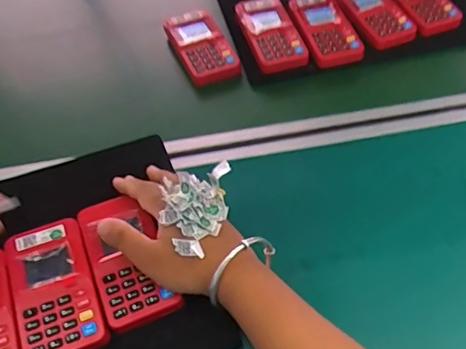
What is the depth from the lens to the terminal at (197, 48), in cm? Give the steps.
Opposite edges: (182, 14), (222, 81)
Physical size across the line of sight ≈ 9.7 cm
Size in pixels = sqrt((222 - 182)^2 + (81 - 14)^2) = 78 px
Focal length ≈ 490 px
Depth = focal length * physical size / size in pixels = 490 * 9.7 / 78 = 60.9 cm
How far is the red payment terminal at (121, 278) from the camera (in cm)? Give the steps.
Opposite edges: (105, 201), (148, 321)
Physical size across the line of sight ≈ 10.9 cm
Size in pixels = sqrt((148 - 105)^2 + (321 - 201)^2) = 127 px
Depth = focal length * physical size / size in pixels = 490 * 10.9 / 127 = 42.1 cm
